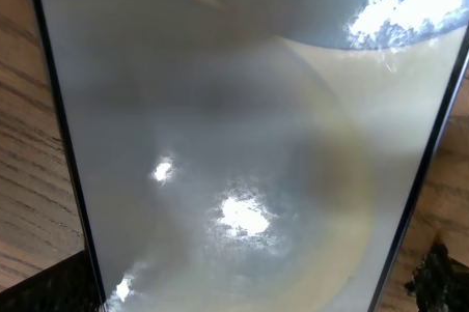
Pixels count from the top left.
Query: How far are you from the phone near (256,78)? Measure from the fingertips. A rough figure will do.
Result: About 2 inches
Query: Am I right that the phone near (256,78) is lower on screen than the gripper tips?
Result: No
